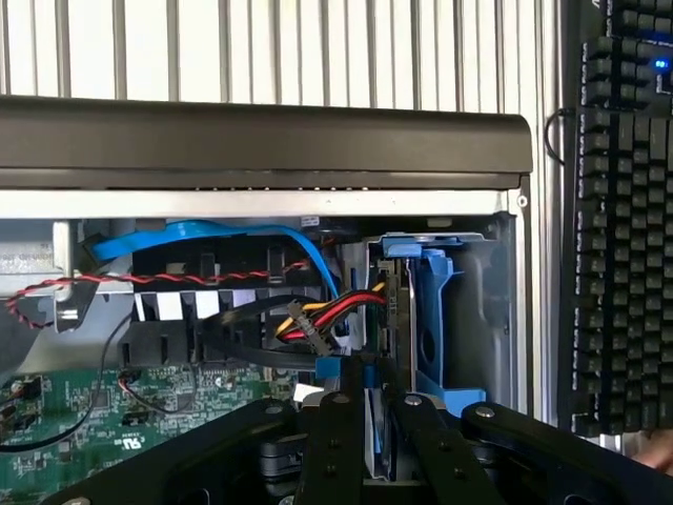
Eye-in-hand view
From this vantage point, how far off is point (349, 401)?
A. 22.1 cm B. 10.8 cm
B
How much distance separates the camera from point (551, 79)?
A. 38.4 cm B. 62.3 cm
A
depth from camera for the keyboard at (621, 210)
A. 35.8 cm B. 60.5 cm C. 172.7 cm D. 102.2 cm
A
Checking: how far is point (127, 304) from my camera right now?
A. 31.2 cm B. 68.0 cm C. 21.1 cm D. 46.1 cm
A
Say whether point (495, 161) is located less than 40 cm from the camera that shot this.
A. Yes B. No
A
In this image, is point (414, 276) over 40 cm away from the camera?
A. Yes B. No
B
